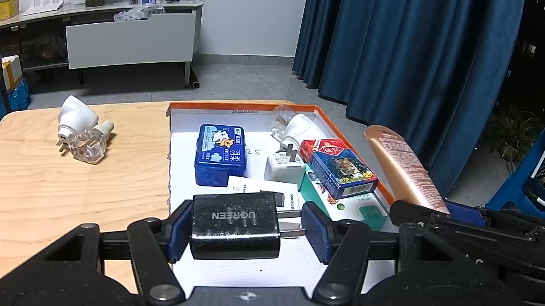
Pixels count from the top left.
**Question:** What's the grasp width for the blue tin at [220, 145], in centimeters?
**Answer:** Somewhere near 5.8 cm.

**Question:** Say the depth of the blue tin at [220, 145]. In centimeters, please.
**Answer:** Close to 34.5 cm.

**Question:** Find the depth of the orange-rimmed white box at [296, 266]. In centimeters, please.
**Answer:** Estimated at 25.0 cm.

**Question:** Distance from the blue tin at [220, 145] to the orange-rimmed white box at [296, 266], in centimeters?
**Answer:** It comes to 16.8 cm.

